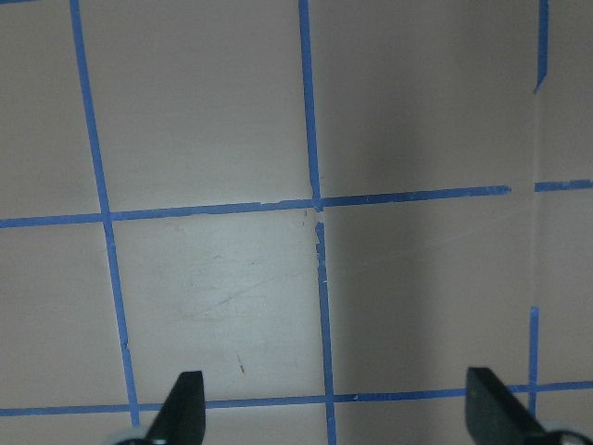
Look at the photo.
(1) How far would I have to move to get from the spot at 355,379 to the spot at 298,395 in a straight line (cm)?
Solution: 7.1 centimetres
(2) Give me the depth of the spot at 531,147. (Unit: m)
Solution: 0.456 metres
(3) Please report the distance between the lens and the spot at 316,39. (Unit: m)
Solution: 0.443 metres
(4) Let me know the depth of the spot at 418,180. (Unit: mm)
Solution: 466 millimetres
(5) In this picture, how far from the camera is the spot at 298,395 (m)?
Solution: 0.517 metres
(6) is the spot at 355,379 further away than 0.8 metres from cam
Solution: nope
